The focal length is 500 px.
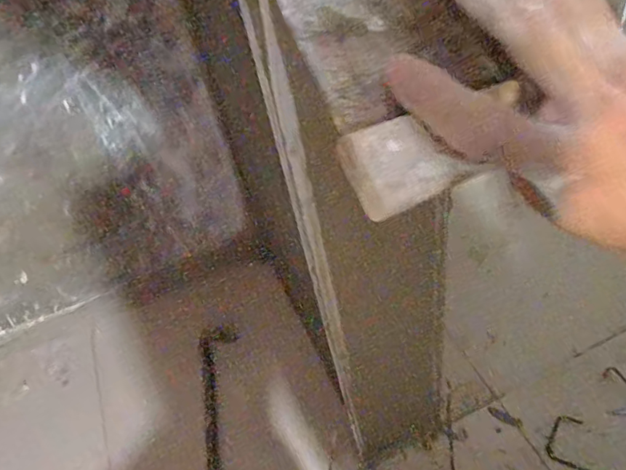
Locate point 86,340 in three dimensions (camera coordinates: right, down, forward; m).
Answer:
(-0.430, 0.204, 1.005)

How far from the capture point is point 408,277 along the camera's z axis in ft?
2.592

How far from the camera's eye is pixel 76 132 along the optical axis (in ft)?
2.630

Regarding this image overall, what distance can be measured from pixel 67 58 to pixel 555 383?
86.7cm

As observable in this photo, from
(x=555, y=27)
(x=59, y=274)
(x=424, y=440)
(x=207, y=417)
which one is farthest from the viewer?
(x=59, y=274)

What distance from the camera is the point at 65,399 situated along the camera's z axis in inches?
38.08

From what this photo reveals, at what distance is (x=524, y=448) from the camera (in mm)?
709

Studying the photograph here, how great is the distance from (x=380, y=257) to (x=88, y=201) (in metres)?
0.491

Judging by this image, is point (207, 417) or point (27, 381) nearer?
point (207, 417)

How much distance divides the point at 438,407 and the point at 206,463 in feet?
1.207

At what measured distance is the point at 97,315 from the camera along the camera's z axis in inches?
38.71

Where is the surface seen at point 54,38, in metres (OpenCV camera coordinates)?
(-0.335, -0.254, 0.720)

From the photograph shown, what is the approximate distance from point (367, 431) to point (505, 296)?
1.113 feet

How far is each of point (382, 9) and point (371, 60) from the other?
27 millimetres

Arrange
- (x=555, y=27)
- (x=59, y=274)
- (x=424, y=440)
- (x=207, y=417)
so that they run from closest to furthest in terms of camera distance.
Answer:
(x=555, y=27)
(x=424, y=440)
(x=207, y=417)
(x=59, y=274)

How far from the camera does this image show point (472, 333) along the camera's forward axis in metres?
0.834

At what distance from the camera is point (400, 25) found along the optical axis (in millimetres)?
216

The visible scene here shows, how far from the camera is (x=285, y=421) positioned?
2.648 ft

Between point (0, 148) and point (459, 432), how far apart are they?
791 mm

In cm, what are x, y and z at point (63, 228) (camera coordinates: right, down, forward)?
(-41.2, -0.9, 89.5)

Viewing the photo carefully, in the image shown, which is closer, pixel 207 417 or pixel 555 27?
pixel 555 27

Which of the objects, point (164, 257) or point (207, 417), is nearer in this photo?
point (207, 417)

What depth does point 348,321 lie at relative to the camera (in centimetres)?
78.2
